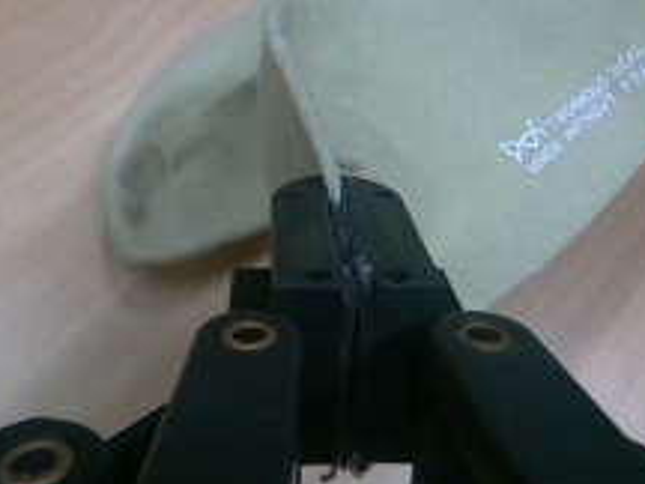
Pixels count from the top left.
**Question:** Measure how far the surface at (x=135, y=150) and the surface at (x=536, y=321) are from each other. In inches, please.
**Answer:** 5.2

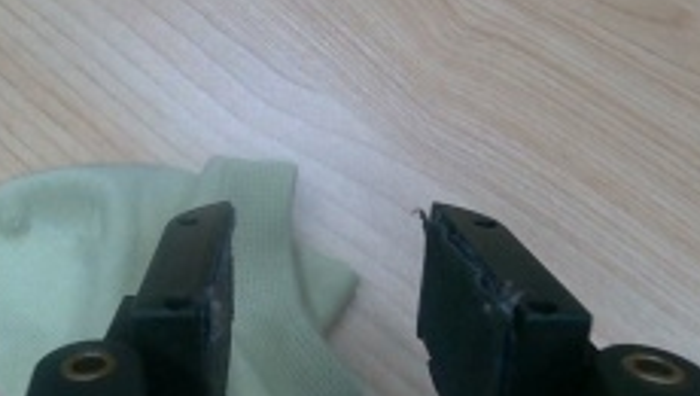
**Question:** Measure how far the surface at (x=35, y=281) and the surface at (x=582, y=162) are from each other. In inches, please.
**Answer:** 5.9

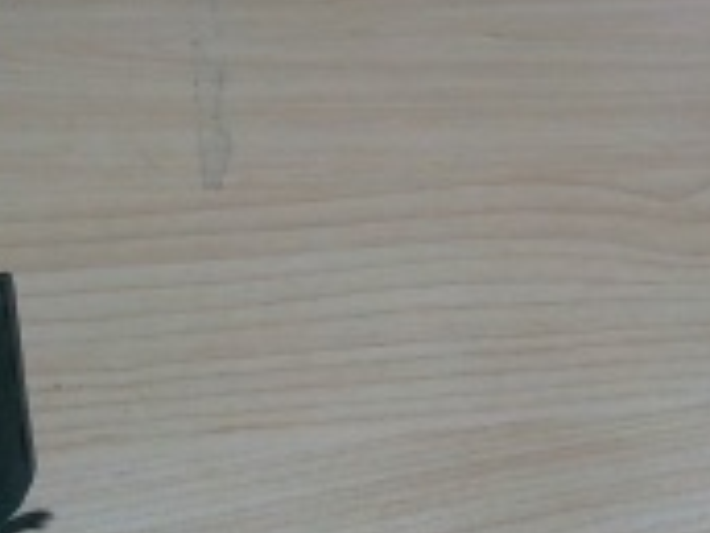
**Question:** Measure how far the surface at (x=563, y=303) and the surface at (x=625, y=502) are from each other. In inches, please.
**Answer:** 2.2

